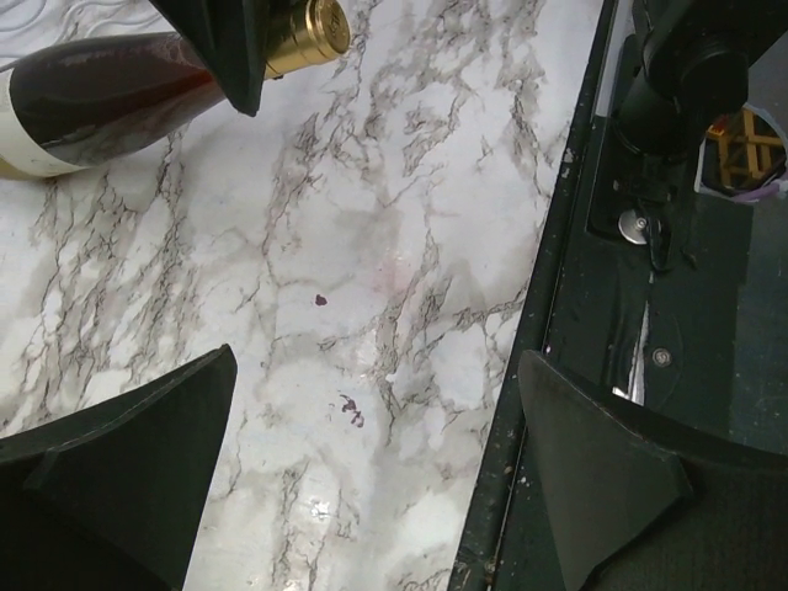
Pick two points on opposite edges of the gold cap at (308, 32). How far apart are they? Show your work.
Actual size ≈ 4.2 cm
Edges: (267, 45), (347, 21)
Size in the image = √((347 - 267)² + (45 - 21)²) = 84 px
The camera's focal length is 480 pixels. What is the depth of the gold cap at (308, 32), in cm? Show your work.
Depth = focal length · actual size / size in the image = 480 · 4.2 / 84 = 24.0 cm
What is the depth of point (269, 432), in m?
0.32
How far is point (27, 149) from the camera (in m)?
0.32
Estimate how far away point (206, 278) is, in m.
0.36
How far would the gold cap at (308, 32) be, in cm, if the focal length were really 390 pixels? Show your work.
Depth = focal length · actual size / size in the image = 390 · 4.2 / 84 = 19.5 cm
